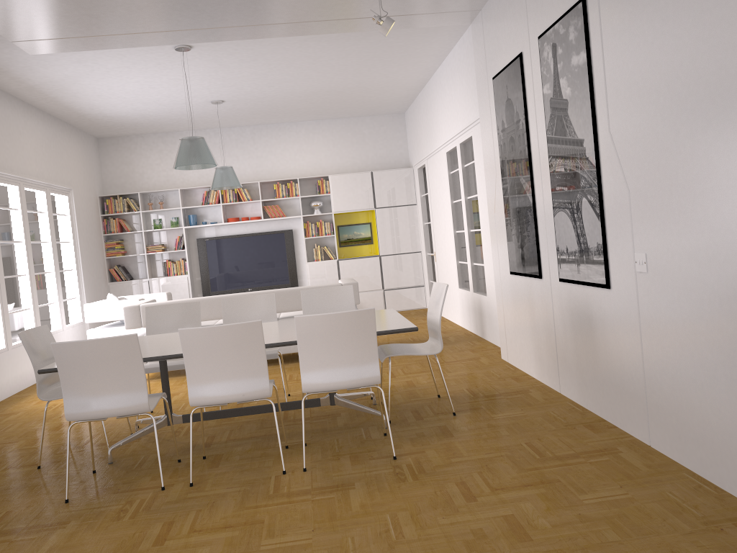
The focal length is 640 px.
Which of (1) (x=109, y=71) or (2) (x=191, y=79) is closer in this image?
(1) (x=109, y=71)

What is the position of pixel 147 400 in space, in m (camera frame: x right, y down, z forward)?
(-1.28, 0.80, 3.70)

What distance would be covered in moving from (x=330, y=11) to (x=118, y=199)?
21.6 ft

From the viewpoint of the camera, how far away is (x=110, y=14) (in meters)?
5.13

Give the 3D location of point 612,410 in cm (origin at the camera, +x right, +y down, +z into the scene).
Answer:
(155, 93, 406)

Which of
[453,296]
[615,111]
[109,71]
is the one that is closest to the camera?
[615,111]

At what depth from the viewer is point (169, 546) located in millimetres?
2971

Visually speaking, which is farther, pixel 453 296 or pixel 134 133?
pixel 134 133

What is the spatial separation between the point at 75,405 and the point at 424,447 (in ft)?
6.82

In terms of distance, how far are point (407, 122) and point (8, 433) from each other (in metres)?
8.07

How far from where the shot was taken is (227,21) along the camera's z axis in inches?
218

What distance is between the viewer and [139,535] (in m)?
3.12

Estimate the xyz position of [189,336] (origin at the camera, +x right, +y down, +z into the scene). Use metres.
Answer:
(-1.02, 0.42, 3.64)

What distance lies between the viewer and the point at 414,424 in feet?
14.7

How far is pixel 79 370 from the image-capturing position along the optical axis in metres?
3.62

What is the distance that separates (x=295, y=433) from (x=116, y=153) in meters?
8.14

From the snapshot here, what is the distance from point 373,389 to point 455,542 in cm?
291

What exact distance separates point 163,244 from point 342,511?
871 centimetres

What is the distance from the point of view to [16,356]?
721cm

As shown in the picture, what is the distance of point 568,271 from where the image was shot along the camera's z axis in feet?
14.7

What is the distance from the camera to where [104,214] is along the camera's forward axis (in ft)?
35.0

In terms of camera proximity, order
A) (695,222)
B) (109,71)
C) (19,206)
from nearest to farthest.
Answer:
1. (695,222)
2. (109,71)
3. (19,206)
